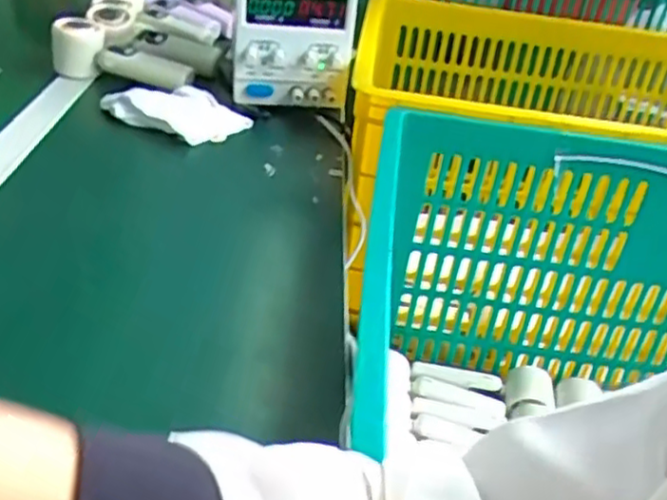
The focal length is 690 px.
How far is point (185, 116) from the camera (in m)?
0.724
